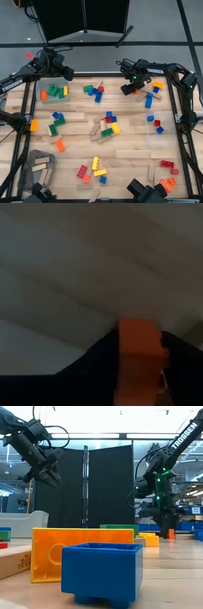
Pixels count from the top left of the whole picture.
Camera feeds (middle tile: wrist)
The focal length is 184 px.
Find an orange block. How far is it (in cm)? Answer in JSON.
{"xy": [138, 355], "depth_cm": 7.9}
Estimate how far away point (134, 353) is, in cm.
7.9
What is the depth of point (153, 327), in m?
0.099
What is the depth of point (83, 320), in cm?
10.3
